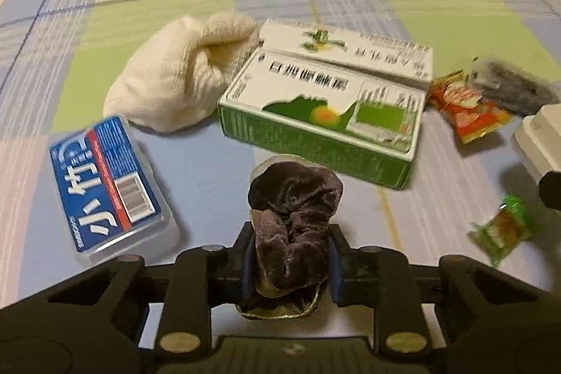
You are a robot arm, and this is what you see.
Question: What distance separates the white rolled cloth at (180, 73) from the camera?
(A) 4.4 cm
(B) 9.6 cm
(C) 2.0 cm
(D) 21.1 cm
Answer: (D)

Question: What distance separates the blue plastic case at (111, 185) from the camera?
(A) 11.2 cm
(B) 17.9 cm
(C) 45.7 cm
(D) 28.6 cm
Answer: (B)

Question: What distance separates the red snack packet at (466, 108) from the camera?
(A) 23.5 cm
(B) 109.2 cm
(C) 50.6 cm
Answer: (A)

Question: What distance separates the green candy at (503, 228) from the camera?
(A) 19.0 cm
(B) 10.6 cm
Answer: (A)

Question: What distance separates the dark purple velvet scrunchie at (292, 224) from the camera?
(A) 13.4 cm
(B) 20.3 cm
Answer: (A)

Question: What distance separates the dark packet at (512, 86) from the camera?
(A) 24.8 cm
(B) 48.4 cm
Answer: (A)

